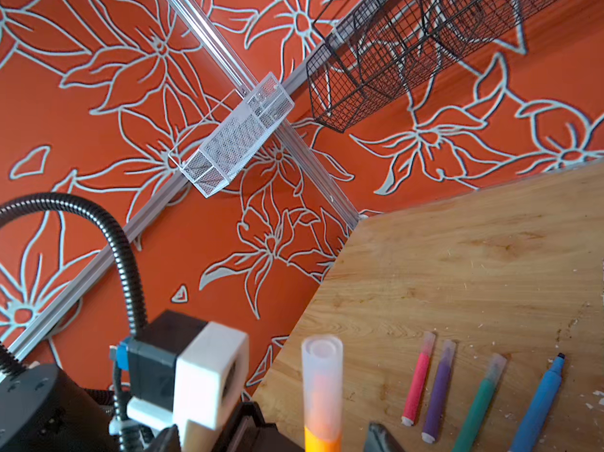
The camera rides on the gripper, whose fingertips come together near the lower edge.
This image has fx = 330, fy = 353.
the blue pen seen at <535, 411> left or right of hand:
Right.
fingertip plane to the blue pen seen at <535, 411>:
16.4 cm.
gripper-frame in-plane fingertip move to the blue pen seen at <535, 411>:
27.1 cm right, 19.4 cm down.
